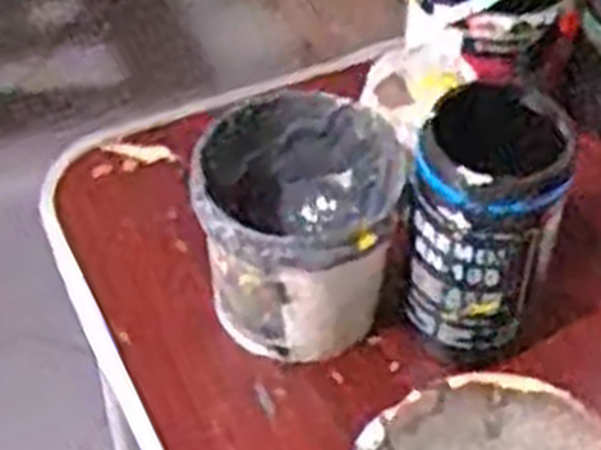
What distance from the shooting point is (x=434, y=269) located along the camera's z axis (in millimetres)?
698

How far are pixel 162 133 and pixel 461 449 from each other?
33.6 cm

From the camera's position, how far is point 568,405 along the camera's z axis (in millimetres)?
702

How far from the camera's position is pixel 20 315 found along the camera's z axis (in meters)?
1.667

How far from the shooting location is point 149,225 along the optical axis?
842 mm

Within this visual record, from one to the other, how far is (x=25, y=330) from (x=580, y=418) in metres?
1.104

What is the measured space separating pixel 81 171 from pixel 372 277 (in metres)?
0.235

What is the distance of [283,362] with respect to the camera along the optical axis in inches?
29.74

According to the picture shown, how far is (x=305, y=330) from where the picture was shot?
2.434 feet

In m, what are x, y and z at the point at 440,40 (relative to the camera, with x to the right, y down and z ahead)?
(0.096, -0.127, 0.821)

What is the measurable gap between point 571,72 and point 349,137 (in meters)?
0.190

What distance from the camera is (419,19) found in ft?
2.684

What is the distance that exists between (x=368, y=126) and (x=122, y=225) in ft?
0.718

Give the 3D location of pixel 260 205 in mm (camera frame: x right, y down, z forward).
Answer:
(-25, -12, 791)

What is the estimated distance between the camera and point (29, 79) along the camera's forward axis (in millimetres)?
1952

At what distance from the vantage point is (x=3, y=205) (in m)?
1.657

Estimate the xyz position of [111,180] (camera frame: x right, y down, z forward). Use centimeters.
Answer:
(-13.0, -3.1, 85.4)
